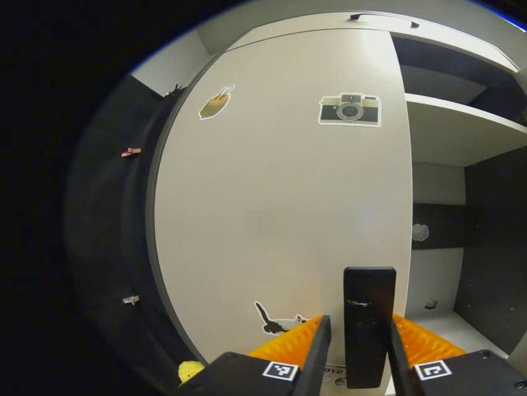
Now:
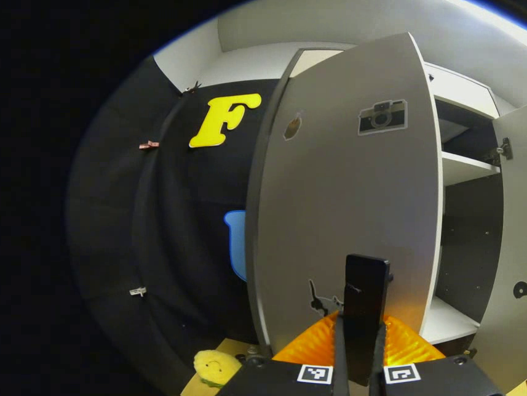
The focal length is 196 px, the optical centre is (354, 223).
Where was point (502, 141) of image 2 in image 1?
out of view
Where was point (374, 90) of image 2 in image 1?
out of view
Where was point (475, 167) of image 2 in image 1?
[508, 131]
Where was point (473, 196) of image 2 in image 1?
[506, 178]
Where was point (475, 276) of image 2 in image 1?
[511, 292]
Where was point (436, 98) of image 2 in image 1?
[432, 40]
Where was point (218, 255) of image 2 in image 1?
hidden
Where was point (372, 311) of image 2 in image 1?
on the gripper
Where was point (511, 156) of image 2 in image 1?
out of view
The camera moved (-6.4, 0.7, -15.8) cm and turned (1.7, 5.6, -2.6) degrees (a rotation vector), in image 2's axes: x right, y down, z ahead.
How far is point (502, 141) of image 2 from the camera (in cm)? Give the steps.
In image 1: out of view, so can't triangulate
Depth by eye ≈ 32.4 cm
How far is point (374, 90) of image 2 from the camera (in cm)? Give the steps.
In image 1: out of view, so can't triangulate
Depth by eye ≈ 15.1 cm
